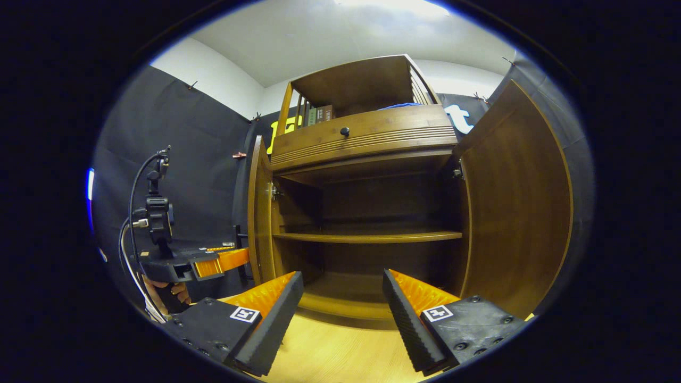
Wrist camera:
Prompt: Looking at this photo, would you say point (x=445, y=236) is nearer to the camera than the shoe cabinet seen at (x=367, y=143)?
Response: yep

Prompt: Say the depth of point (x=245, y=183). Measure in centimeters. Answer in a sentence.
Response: The depth of point (x=245, y=183) is 108.6 centimeters.

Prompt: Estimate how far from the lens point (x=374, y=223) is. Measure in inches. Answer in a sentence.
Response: In this image, the depth of point (x=374, y=223) is roughly 29.9 inches.

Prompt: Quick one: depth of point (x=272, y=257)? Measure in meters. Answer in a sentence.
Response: Point (x=272, y=257) lies at roughly 0.475 meters from the camera.

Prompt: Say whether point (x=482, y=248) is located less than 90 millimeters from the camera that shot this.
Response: nope

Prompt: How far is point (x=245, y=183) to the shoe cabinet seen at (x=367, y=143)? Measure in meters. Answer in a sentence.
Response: The straight-line distance between point (x=245, y=183) and the shoe cabinet seen at (x=367, y=143) is 1.012 meters.

